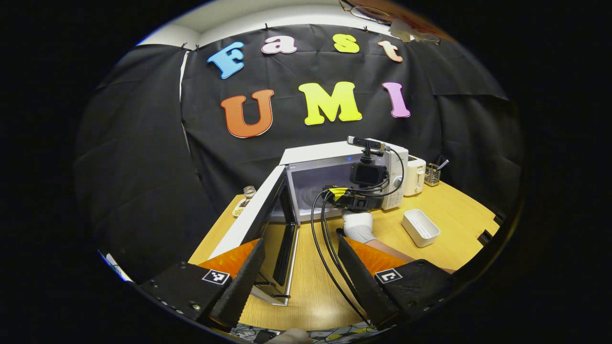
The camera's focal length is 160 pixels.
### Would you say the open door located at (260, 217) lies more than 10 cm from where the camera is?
Yep

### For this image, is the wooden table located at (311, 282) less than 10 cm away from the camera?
Nope

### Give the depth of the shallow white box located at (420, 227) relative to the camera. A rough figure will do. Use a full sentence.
The shallow white box located at (420, 227) has a depth from the camera of 34 cm.

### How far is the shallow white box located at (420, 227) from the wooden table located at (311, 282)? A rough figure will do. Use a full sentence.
In the real scene, the shallow white box located at (420, 227) and the wooden table located at (311, 282) are separated by 36 cm, point to point.

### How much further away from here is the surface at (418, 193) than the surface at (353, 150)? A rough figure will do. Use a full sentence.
Along the optical axis, the surface at (418, 193) is offset behind the surface at (353, 150) by 7 cm.

